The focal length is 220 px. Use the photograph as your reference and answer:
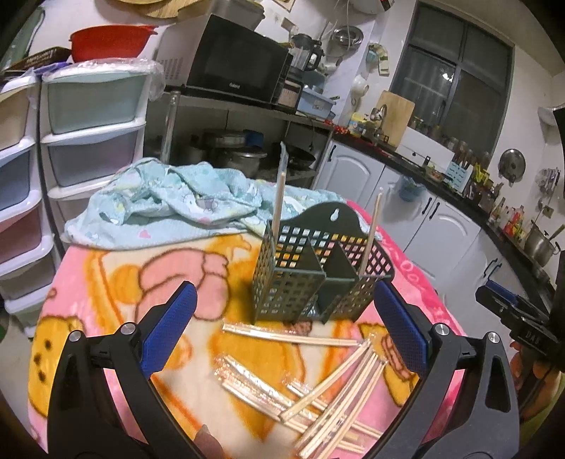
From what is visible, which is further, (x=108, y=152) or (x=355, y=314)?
(x=108, y=152)

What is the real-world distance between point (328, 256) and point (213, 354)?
0.21 metres

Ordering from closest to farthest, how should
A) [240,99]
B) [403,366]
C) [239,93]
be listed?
[403,366] < [239,93] < [240,99]

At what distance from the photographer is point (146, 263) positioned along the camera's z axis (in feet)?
0.93

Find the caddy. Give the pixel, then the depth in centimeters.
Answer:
(318, 279), 23.9 centimeters

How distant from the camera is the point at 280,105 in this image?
90.5 cm

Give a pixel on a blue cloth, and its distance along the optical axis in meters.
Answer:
(170, 208), 0.370 meters

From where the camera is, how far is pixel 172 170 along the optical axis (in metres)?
0.46

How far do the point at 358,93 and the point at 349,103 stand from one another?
133mm

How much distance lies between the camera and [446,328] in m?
0.06

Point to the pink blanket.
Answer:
(106, 282)

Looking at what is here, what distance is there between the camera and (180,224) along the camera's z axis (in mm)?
376

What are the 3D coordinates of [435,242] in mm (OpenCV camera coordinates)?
(1044, 120, 1211)

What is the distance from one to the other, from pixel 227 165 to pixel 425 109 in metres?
1.88

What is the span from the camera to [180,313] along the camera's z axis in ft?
0.29

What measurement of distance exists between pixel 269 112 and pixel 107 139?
62.4 cm

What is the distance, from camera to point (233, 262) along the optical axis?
0.35m

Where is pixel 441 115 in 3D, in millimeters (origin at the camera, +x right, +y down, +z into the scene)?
(1456, -997, 1405)

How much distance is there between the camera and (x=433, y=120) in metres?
1.47

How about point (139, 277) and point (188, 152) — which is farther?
point (188, 152)
